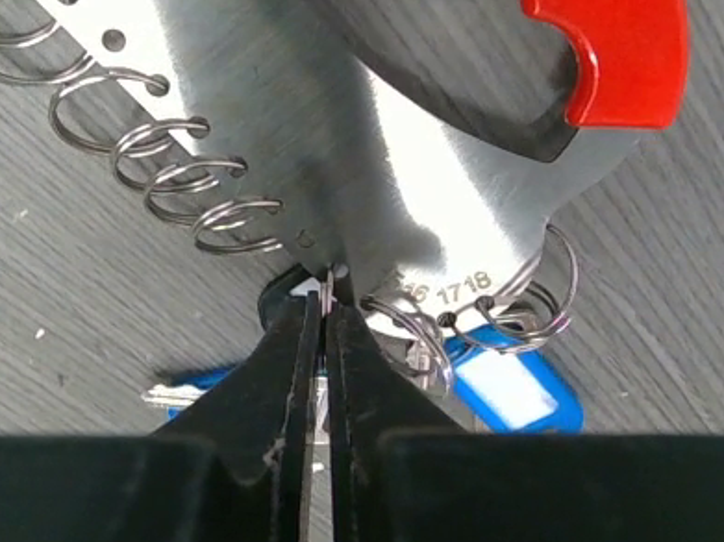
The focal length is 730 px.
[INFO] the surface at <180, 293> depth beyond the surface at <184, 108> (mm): 31
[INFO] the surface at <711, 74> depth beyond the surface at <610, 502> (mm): 105
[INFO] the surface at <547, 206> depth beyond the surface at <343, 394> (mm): 53
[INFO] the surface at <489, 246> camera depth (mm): 152
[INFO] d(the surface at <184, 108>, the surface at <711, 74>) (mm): 100
